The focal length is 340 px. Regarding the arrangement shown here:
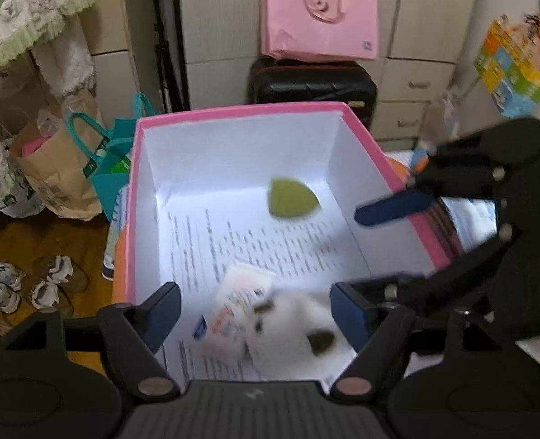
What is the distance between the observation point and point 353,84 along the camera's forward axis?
858 mm

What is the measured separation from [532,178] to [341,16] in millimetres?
838

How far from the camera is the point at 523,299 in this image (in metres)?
0.098

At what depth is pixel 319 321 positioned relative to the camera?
0.213 meters

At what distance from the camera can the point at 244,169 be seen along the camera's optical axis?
35.6 centimetres

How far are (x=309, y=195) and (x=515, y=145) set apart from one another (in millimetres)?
238

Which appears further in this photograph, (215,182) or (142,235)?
(215,182)

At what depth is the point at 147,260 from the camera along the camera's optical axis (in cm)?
24.7

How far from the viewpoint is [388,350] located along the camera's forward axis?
0.250 ft

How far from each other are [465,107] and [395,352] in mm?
1364

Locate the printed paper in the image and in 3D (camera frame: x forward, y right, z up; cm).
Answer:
[230, 242], at (33.4, -3.9, -2.3)

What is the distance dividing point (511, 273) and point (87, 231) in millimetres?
1251

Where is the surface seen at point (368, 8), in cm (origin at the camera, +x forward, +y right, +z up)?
(77.2, 28.1, 57.7)

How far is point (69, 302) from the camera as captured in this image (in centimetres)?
92.6

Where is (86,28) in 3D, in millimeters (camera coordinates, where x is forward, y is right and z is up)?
(832, -579, 608)

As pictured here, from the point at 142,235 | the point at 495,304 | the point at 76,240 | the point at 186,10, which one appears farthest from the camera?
the point at 76,240

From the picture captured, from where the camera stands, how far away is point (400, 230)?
0.257 meters

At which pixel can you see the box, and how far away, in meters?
(377, 156), 0.278 meters

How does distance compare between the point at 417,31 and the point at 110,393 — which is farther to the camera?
the point at 417,31
